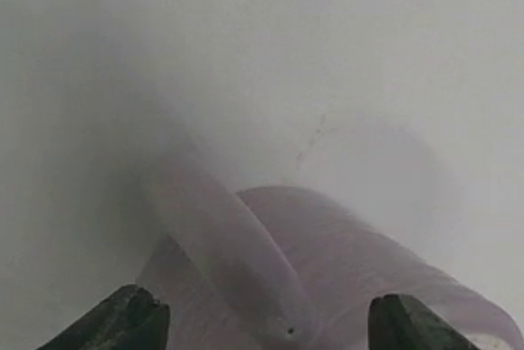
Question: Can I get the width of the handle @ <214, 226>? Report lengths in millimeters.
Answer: I'd estimate 20 millimetres.

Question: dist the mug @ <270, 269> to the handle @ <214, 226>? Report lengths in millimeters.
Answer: I'd say 22 millimetres.

